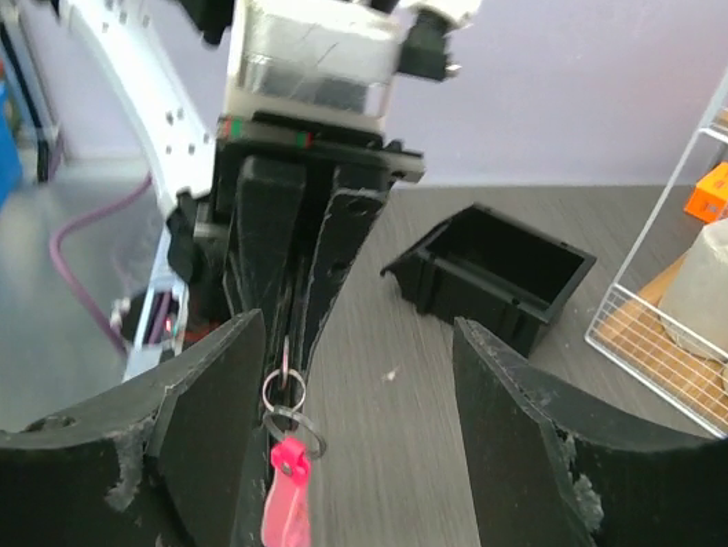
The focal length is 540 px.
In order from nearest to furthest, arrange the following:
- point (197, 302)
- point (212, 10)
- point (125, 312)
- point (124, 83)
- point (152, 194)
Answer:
point (212, 10) < point (124, 83) < point (197, 302) < point (125, 312) < point (152, 194)

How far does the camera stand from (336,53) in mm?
143

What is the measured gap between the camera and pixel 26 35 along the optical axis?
621 millimetres

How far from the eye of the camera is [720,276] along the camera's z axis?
1.568 feet

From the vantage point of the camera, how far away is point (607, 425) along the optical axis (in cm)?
7.5

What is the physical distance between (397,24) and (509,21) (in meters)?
0.594

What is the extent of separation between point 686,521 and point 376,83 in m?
0.129

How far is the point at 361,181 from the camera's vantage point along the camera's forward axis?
0.193 metres

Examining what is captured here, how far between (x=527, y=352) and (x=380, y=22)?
16.53 inches

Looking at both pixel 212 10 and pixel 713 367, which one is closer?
pixel 212 10

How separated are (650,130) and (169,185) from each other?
69.5 cm

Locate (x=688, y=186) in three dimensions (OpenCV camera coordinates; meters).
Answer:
(0.481, -0.129, 0.788)

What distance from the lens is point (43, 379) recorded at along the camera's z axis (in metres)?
0.473

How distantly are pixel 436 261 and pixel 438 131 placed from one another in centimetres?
30.7

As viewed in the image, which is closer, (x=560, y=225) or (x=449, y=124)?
(x=560, y=225)

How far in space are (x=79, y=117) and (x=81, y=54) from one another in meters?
0.087

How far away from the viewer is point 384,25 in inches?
5.58

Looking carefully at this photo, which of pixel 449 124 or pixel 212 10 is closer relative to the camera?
pixel 212 10

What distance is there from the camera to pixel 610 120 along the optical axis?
0.768 meters

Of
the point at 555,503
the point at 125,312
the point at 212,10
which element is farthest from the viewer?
the point at 125,312

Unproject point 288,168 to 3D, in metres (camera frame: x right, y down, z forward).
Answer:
(-0.026, -0.036, 0.187)

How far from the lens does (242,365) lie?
0.421ft

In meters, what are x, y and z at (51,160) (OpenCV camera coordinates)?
(-0.408, -0.148, 0.697)
